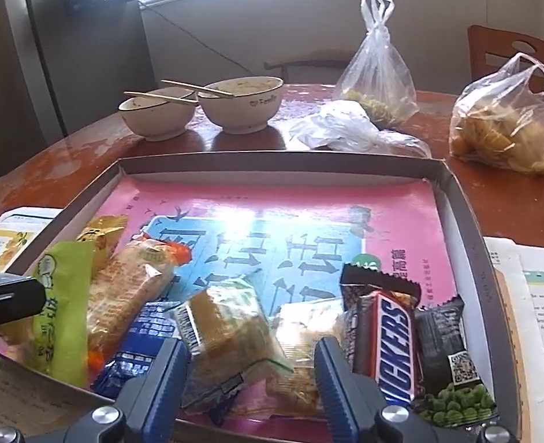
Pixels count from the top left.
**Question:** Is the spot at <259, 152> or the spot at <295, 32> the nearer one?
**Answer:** The spot at <259, 152>.

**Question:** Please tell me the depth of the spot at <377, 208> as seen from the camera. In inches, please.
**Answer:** 10.4 in.

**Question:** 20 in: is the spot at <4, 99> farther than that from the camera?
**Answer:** Yes.

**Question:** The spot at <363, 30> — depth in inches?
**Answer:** 43.3 in.

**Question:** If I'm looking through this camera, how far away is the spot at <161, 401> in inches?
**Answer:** 3.1 in.

